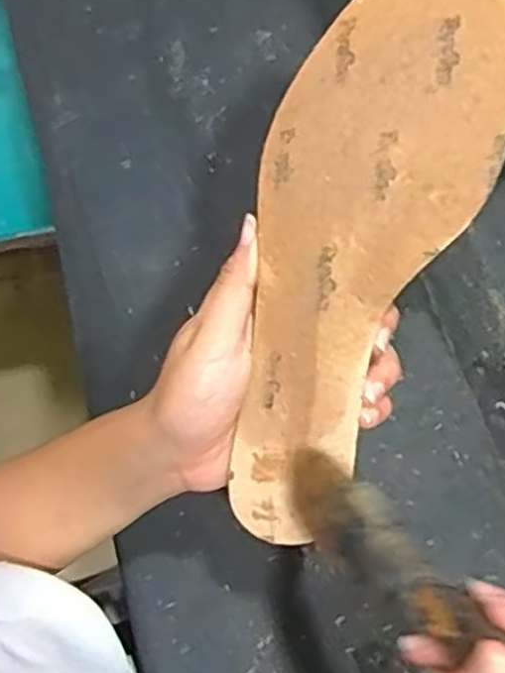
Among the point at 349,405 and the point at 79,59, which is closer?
the point at 349,405

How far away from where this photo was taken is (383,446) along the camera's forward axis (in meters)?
0.461

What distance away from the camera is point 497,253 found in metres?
0.542

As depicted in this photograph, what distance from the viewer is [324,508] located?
304 millimetres

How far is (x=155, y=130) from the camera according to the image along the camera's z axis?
535mm

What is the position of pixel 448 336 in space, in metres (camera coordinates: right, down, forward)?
(0.123, 0.000, 0.494)

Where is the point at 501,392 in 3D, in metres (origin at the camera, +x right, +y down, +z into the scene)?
(0.157, 0.036, 0.499)

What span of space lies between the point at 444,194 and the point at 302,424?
0.109 meters

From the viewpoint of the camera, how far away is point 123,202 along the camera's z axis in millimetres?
512

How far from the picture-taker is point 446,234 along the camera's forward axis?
0.299m

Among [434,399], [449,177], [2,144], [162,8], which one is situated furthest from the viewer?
[2,144]

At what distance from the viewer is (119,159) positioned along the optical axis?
0.523m

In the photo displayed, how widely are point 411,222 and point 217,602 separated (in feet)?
0.804

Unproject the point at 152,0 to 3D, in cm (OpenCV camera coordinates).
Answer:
(-7.6, -25.5, 57.5)

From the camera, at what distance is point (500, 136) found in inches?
11.50

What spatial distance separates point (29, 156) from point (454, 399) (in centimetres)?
56.2

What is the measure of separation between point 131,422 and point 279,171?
0.125 metres

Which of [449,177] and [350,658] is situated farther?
[350,658]

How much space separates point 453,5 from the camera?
0.296m

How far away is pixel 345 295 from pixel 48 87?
1.119ft

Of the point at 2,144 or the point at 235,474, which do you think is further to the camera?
the point at 2,144

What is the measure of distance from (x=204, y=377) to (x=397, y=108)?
5.04 inches

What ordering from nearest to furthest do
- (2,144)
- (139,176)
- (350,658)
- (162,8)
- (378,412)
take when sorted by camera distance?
(378,412)
(350,658)
(139,176)
(162,8)
(2,144)
